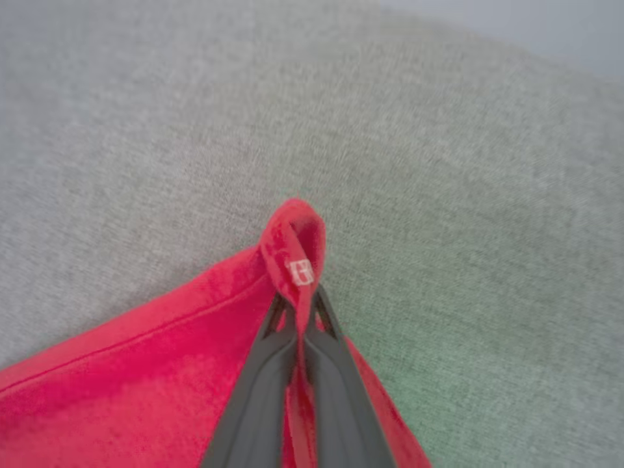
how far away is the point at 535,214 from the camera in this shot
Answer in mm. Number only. 147
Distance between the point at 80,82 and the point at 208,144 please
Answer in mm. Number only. 84
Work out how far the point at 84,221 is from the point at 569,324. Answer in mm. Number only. 227
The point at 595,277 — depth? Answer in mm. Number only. 142
